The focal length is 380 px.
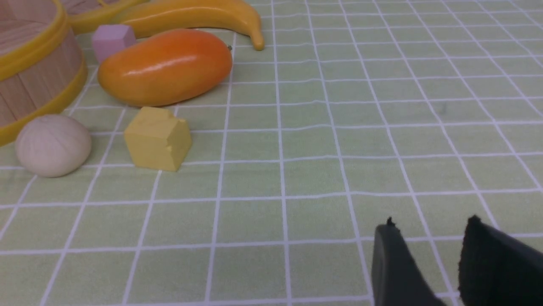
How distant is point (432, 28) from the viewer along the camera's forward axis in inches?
18.73

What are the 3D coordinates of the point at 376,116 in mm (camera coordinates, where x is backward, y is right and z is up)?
(-354, 89, 40)

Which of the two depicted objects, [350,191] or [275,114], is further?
[275,114]

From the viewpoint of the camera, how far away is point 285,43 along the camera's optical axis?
0.456 meters

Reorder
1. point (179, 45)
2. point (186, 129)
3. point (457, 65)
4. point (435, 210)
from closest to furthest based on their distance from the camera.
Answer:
1. point (435, 210)
2. point (186, 129)
3. point (179, 45)
4. point (457, 65)

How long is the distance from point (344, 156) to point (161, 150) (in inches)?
5.69

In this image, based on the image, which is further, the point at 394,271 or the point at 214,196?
the point at 214,196

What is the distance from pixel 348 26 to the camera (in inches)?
18.96

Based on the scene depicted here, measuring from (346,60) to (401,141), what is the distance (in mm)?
138

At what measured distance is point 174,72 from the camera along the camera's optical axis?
34.3cm

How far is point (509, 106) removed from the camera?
361mm

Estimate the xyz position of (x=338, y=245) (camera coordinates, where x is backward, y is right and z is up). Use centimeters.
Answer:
(-25.5, 3.9, -5.6)

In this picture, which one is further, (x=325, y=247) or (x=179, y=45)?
(x=179, y=45)

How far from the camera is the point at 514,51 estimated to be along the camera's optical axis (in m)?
0.434

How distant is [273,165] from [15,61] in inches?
8.76

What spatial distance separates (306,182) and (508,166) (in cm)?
16.0

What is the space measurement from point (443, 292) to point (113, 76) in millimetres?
306

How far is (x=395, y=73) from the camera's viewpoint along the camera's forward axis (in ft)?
1.330

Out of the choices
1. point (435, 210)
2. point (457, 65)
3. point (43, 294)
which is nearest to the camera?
point (43, 294)

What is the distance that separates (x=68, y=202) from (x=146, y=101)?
11.3cm

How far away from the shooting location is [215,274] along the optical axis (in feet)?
0.789

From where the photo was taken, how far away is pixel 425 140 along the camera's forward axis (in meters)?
0.329

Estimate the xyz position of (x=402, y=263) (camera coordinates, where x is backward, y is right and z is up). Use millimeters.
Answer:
(-90, 29, -24)
